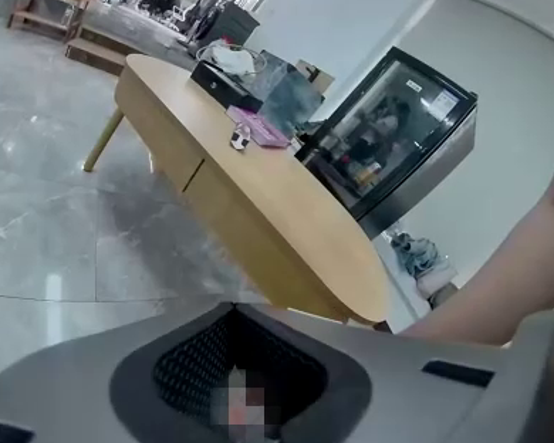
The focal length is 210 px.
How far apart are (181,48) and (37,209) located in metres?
2.780

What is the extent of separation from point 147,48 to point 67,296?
2.106 m

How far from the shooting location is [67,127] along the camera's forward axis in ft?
1.939

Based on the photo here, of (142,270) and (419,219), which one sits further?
(419,219)

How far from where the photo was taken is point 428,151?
0.645 m

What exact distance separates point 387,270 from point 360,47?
178.2 cm

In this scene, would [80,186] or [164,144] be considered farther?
[80,186]

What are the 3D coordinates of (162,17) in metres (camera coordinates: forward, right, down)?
(3.069, -2.311, -4.462)

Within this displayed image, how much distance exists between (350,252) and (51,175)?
0.922 m

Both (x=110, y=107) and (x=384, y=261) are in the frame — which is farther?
(x=384, y=261)

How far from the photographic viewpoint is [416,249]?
1.304m

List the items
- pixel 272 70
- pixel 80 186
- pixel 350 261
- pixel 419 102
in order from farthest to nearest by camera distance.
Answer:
pixel 272 70, pixel 419 102, pixel 80 186, pixel 350 261

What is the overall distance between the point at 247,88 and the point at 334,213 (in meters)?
1.445

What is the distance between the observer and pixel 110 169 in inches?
26.23

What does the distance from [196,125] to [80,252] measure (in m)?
0.475

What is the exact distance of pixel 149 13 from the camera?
2876 millimetres

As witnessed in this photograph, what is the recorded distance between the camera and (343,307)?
1.108 feet

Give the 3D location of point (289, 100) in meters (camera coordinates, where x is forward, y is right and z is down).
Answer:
(1.517, 0.118, -0.925)

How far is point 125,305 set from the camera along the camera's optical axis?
470mm

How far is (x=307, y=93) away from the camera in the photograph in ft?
5.044

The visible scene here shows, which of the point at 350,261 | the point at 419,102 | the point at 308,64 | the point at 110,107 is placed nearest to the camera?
the point at 350,261

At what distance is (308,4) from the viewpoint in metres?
1.835

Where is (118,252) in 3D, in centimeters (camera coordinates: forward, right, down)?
(53.5, -46.2, 10.2)
